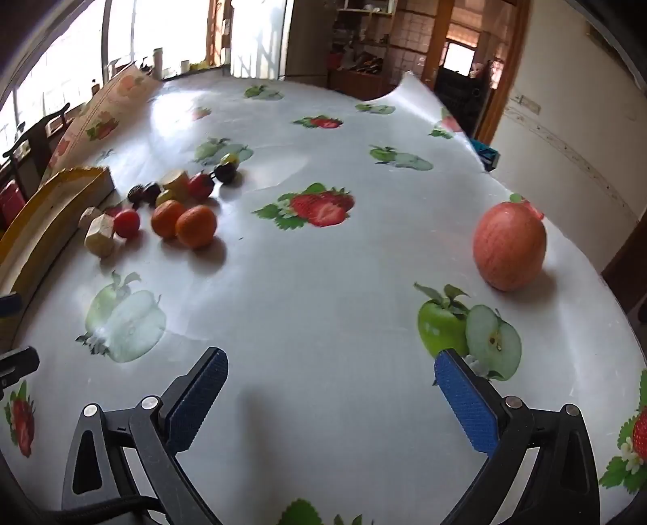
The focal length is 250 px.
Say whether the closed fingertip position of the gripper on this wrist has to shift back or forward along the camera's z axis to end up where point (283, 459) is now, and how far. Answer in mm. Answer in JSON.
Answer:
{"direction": "back", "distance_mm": 33}

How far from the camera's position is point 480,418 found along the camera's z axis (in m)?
0.06

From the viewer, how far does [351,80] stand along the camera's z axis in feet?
5.16

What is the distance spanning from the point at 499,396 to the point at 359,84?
7.435 ft

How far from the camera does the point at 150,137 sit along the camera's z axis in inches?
11.87

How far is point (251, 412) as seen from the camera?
10.9 cm

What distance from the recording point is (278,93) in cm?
44.0

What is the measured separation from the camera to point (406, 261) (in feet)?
0.61

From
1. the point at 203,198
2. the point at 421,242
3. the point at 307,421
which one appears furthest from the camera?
the point at 203,198

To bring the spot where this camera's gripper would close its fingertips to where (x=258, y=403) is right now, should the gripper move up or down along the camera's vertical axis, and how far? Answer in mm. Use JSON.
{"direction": "down", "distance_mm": 28}

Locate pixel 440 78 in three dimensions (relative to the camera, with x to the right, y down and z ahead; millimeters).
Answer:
(1262, -2279, 1954)

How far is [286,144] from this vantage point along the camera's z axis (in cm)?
31.8

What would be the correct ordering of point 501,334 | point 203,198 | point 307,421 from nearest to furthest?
point 307,421
point 501,334
point 203,198

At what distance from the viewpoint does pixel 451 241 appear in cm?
20.8

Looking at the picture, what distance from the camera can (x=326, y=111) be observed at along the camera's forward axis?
41.6 centimetres

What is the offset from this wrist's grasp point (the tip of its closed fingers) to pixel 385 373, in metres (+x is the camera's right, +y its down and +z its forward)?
(0.030, 0.018, 0.002)

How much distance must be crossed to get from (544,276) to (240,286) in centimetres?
30.4

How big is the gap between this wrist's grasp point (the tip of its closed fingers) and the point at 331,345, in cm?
1.0

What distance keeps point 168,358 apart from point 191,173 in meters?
0.25

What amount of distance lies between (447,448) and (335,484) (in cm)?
6.4

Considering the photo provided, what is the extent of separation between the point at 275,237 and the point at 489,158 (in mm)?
457

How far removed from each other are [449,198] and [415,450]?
25.6cm

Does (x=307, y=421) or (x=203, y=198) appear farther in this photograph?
(x=203, y=198)

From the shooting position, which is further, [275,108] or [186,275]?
[275,108]

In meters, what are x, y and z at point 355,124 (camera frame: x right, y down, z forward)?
(0.046, -0.275, 0.387)

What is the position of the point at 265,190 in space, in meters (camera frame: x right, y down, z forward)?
(-0.067, -0.090, 0.240)
